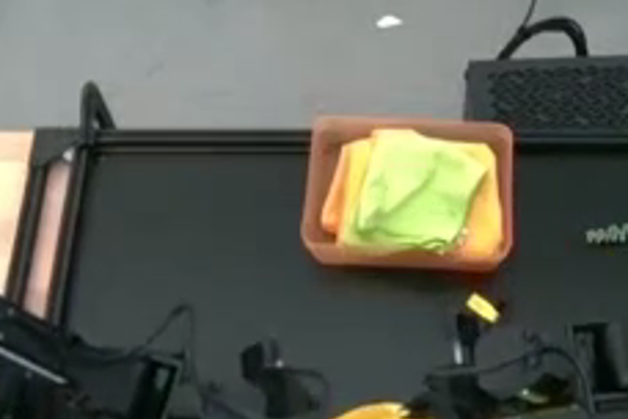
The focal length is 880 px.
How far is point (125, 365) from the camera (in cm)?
82.1
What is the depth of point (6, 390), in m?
0.91
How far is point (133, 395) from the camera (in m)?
0.82
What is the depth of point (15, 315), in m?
0.73
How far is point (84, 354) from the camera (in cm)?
78.9
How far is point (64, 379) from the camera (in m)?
0.77
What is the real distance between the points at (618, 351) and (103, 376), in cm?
46.7
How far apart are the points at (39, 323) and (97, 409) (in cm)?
10.1
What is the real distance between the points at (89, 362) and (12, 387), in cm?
18.1
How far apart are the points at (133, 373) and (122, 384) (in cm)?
1.6
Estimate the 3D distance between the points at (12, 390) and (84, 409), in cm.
15.7
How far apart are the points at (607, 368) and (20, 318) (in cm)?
50.9
